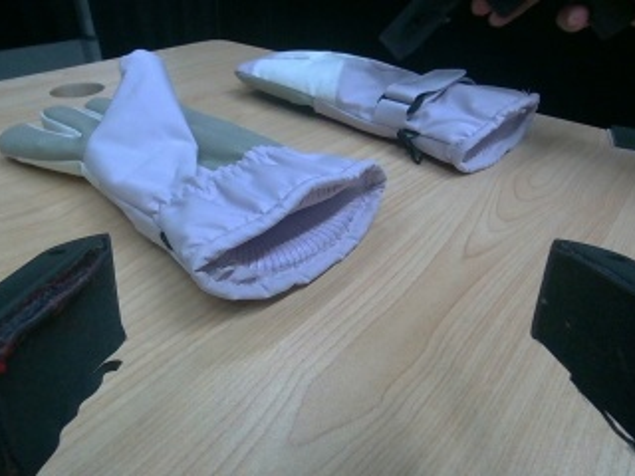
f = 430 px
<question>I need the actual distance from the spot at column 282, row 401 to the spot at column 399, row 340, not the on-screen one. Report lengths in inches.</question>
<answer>2 inches.</answer>
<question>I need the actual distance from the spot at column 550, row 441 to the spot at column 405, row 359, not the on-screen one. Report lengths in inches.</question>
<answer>2 inches.</answer>
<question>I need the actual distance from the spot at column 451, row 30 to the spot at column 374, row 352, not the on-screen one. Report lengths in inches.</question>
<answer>16 inches.</answer>
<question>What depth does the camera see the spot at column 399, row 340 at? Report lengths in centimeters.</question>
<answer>17 centimeters.</answer>
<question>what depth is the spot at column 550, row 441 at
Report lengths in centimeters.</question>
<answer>14 centimeters.</answer>
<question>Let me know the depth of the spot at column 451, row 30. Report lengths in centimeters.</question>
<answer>46 centimeters.</answer>
